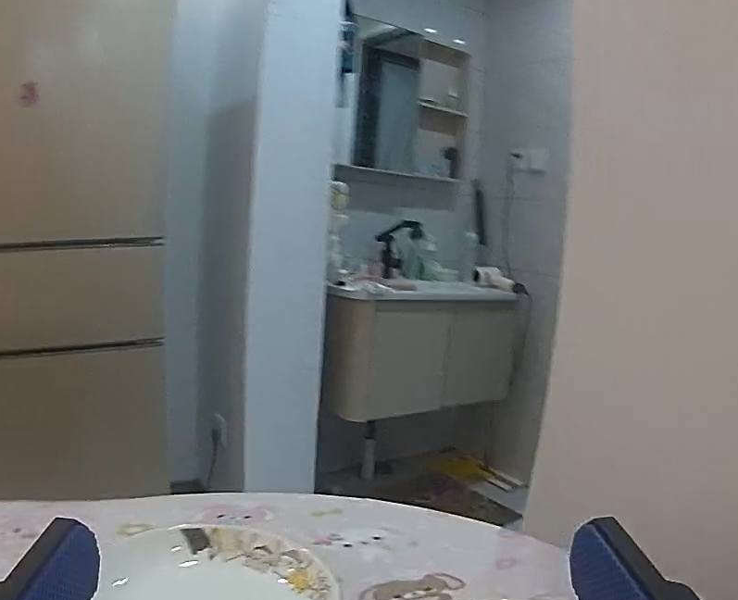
<question>How far is the beige fridge @ <60, 195> from me, looking through this camera? Give it in centimeters.</question>
<answer>About 112.0 cm.</answer>
<question>How far is the washbasin @ <421, 288> from me, looking through this camera? Give it in centimeters.</question>
<answer>About 187.3 cm.</answer>
<question>How far is pixel <625, 170> from me, looking through this camera? Give it in centimeters.</question>
<answer>About 58.3 cm.</answer>
<question>How far is pixel <6, 22> from me, looking through this camera? Give it in centimeters.</question>
<answer>About 97.5 cm.</answer>
<question>How far is pixel <544, 244> from me, looking through this camera? Give it in centimeters.</question>
<answer>About 213.0 cm.</answer>
<question>How far is pixel <733, 482> from me, looking through this camera? Give it in centimeters.</question>
<answer>About 46.7 cm.</answer>
<question>What is the direct line distance between the washbasin @ <421, 288> and the beige fridge @ <60, 195>? Give it in centimeters.</question>
<answer>About 115.5 cm.</answer>
